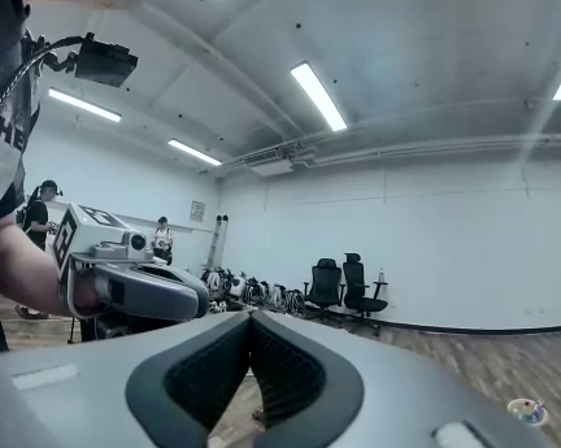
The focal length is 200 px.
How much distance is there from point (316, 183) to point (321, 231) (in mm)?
1052

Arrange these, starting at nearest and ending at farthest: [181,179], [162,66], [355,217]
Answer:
[162,66] < [355,217] < [181,179]

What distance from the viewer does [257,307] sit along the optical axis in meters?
3.683

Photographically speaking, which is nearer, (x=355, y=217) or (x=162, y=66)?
(x=162, y=66)

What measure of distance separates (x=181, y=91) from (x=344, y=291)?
14.232ft

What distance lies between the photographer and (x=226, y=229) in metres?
5.469

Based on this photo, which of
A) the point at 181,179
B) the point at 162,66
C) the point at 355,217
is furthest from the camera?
the point at 181,179

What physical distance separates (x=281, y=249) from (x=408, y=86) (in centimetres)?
393.5

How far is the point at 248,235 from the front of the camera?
4962 mm

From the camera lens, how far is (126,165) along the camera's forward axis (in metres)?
3.493

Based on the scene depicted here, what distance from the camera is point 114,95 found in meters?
2.295

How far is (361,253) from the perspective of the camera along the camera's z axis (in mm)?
3457

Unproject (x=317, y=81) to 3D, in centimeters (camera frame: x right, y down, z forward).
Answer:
(43.3, -151.1, 182.2)

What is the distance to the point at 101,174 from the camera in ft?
10.030

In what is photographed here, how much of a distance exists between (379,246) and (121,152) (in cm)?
558.4

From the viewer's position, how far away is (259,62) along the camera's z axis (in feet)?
7.590

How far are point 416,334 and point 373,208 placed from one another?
2.198 m

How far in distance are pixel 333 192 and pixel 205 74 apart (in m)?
3.133

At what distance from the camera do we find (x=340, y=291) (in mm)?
3215

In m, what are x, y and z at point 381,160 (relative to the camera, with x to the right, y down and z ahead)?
(1.944, -1.194, 3.524)

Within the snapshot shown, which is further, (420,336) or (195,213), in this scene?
(195,213)

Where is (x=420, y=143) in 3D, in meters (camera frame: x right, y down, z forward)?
(2.151, -1.191, 2.600)

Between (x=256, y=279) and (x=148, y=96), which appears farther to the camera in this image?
(x=256, y=279)
